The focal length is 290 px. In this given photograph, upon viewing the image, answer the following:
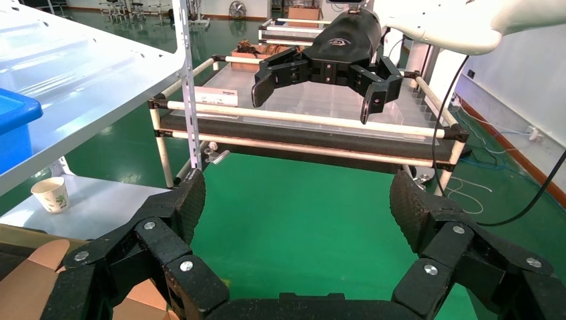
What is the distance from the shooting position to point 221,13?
517.5 cm

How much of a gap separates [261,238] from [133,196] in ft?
1.62

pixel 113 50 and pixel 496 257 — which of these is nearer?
pixel 496 257

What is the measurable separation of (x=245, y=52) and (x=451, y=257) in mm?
1758

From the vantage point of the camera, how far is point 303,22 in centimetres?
312.7

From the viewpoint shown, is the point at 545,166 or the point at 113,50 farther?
the point at 545,166

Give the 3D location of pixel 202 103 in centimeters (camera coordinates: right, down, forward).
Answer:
(-28.3, -20.9, 101.5)

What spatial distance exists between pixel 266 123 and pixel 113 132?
204.6cm

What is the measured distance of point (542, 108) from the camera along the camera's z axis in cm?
224.4

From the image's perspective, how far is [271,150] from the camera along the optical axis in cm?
99.2

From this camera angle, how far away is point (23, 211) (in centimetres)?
78.2

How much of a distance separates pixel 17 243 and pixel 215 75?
0.95 metres

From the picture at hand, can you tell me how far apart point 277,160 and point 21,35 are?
1.999ft

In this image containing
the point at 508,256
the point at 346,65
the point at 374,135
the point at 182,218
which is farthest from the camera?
the point at 374,135

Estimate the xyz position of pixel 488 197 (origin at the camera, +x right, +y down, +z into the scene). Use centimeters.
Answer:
(147.4, 24.1, 206.8)

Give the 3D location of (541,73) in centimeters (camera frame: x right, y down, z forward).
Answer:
(203.7, -71.6, 227.4)

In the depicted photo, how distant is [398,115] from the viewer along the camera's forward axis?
110.2cm

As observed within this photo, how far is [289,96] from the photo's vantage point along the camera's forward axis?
1151 mm

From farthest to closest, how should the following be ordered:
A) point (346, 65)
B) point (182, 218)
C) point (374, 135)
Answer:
point (374, 135) → point (346, 65) → point (182, 218)

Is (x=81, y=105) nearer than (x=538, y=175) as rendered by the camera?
Yes

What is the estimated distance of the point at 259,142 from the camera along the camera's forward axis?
98.0cm

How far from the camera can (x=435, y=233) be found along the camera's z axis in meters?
0.11

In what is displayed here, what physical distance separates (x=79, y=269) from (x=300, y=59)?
0.951 feet
